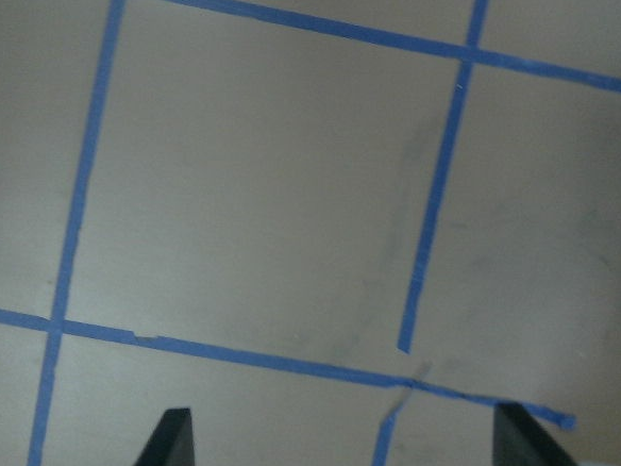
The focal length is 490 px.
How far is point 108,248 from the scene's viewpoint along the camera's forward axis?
341 mm

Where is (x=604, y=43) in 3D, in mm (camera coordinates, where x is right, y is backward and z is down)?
(205, -348, -133)

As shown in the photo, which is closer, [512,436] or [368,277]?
[512,436]

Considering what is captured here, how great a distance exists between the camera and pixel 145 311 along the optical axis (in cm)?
34.4

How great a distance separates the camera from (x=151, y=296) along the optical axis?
344 mm

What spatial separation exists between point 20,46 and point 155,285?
0.186 m

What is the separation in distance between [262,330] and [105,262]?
11.9 cm

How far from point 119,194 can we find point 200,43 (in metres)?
0.117

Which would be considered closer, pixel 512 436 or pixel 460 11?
pixel 512 436

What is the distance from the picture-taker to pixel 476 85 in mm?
346

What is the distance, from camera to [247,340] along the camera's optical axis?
349 mm

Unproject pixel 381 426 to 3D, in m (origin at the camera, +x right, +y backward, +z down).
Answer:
(0.051, -0.356, 0.140)

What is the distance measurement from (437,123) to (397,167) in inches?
1.62

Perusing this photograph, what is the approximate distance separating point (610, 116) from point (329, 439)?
30.5cm

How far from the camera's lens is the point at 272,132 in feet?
1.121

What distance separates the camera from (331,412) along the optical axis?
35.4 centimetres

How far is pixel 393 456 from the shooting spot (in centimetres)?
35.8

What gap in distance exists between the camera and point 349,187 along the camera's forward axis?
34.6cm

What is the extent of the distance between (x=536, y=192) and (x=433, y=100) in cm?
9.8

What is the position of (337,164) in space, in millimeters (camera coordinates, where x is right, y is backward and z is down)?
(19, -345, -48)

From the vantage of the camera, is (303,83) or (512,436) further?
(303,83)
